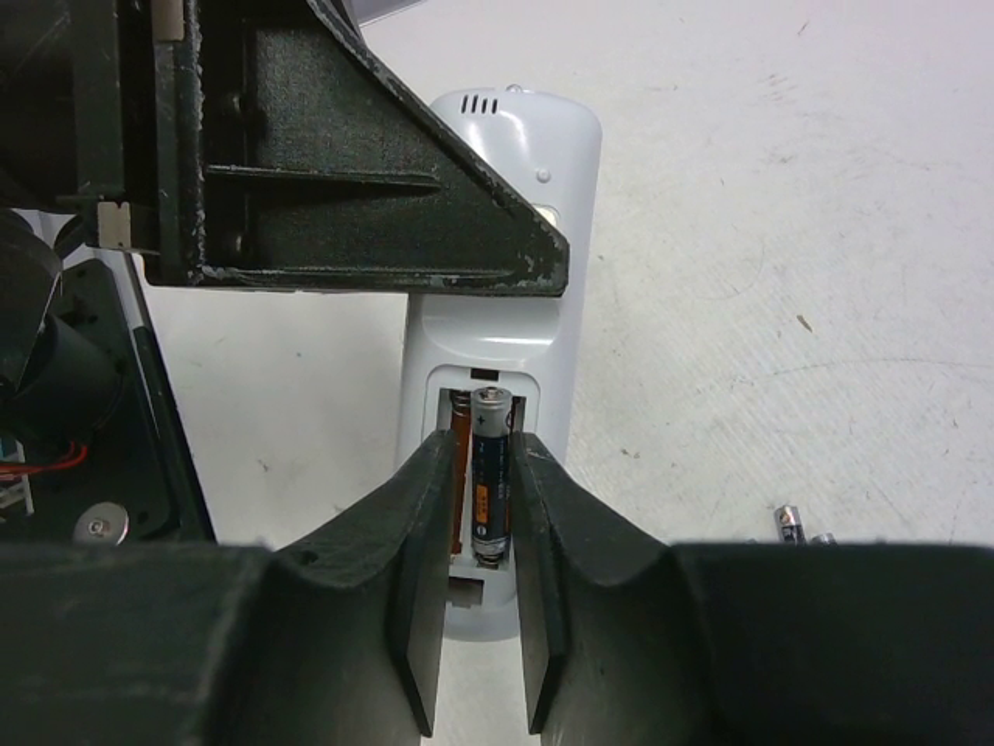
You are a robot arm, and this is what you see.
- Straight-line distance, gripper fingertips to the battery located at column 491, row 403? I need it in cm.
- 1.2 cm
